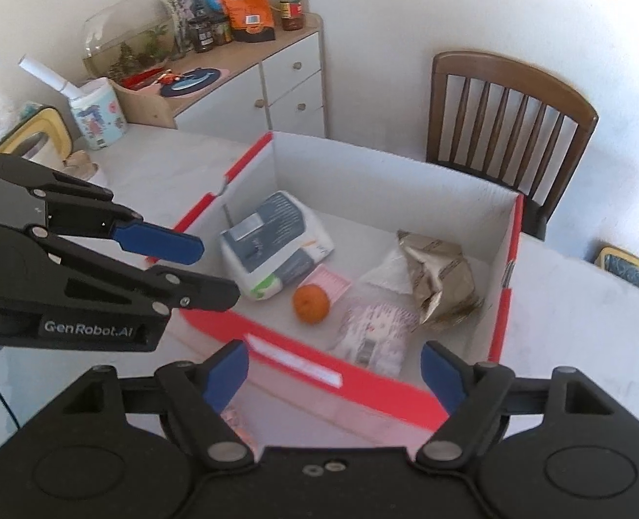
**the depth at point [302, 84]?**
About 973 mm.

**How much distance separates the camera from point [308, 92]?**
Looks like 1020 mm.

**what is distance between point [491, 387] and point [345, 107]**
Just about 1177 mm.

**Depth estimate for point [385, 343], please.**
Looks like 288 mm.

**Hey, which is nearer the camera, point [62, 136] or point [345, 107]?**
Looks like point [62, 136].

